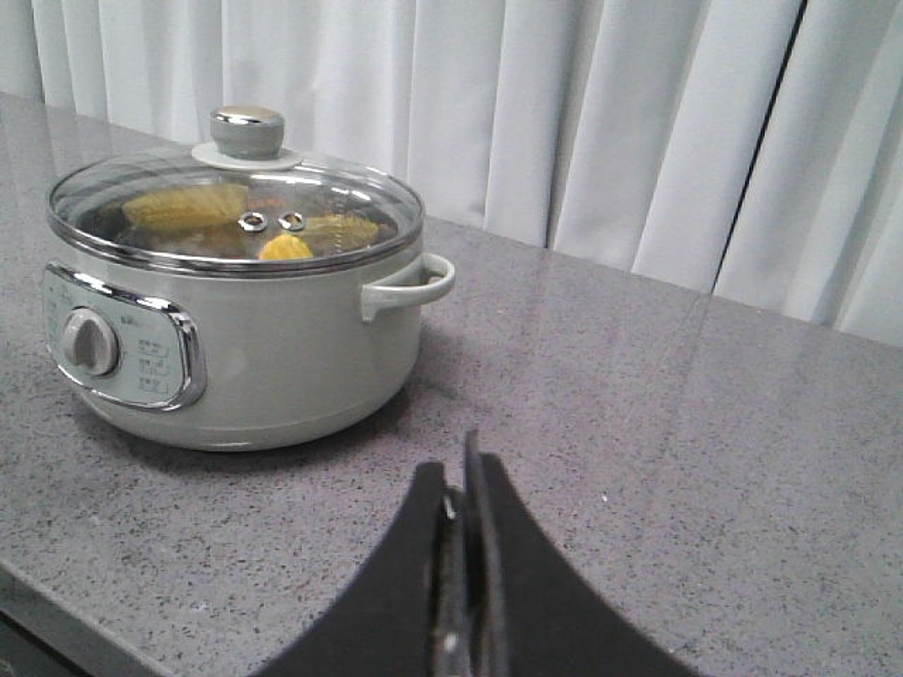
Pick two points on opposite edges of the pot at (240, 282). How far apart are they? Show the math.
True size ≈ 22.1 cm
Edge pixels: (182, 149), (308, 439)
Apparent size = √((308 - 182)² + (439 - 149)²) = 316 px
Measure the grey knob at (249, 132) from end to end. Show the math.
True size ≈ 4.5 cm
Edge pixels: (210, 132), (282, 132)
Apparent size = 282 - 210 = 72 px
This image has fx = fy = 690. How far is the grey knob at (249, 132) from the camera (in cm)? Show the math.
Depth = focal length · true size / apparent size = 690 · 4.5 / 72 = 43.1 cm
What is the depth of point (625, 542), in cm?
41.7
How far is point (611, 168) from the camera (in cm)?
78.1
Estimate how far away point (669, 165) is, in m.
0.74
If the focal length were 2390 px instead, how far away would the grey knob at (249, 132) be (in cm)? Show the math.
Depth = focal length · true size / apparent size = 2390 · 4.5 / 72 = 149.4 cm
